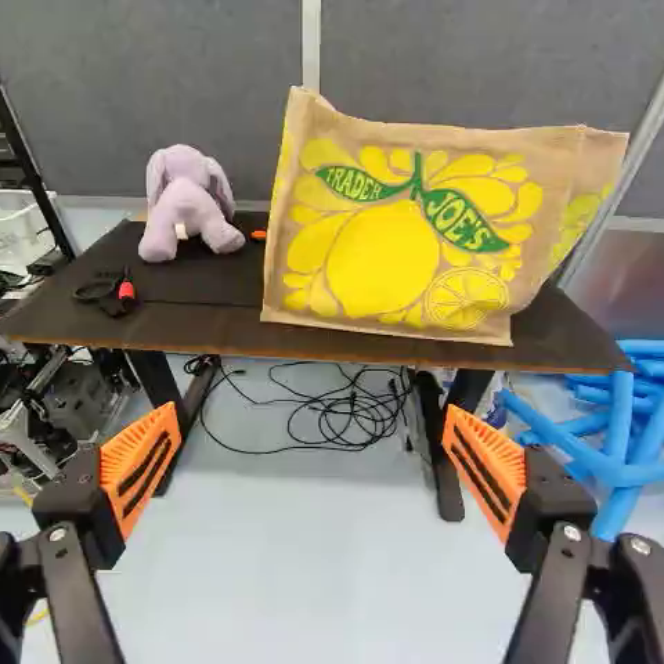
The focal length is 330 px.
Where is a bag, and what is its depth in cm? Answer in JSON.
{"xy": [426, 231], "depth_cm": 51.0}
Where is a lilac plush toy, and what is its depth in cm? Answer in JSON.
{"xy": [190, 190], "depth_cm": 77.2}
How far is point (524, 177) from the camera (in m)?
0.448
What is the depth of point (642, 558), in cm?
9.5
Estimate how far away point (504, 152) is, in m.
0.449
